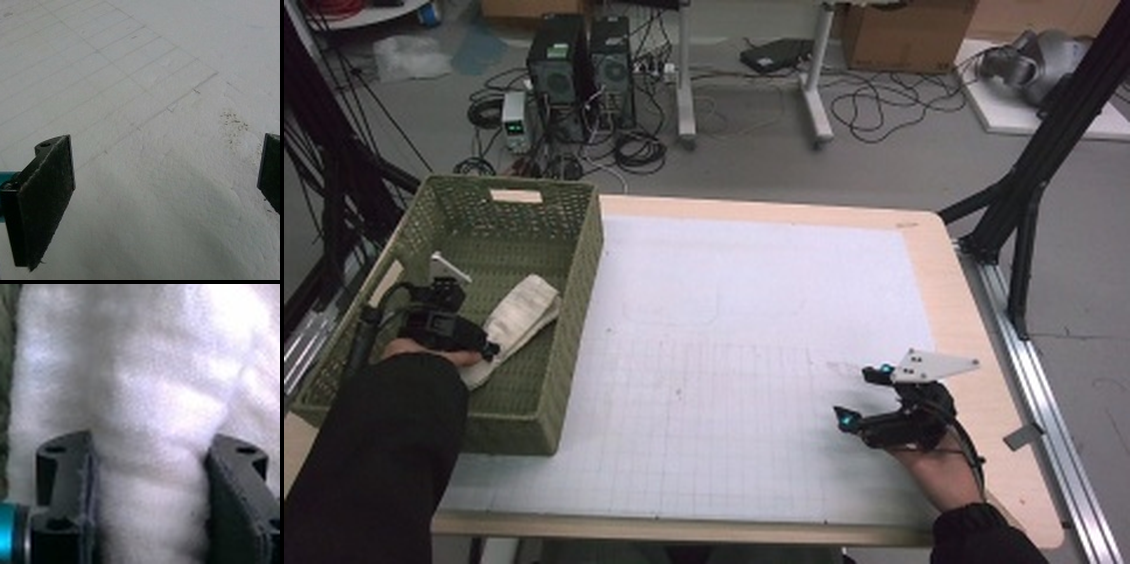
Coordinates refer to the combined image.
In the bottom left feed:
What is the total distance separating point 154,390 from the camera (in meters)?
0.091

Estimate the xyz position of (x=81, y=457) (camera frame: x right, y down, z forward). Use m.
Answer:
(-0.009, 0.005, 0.086)

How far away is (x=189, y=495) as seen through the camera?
92mm

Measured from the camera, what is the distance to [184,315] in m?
0.104

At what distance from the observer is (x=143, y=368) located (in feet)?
0.297

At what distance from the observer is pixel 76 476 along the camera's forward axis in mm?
82

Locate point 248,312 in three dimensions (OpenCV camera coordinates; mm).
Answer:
(16, -17, 96)

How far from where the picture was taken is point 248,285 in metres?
0.101

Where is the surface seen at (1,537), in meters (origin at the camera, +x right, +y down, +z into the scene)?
(-0.018, 0.015, 0.075)

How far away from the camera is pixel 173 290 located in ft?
0.338

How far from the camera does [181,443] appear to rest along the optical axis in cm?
9.2

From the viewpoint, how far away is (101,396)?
0.092m
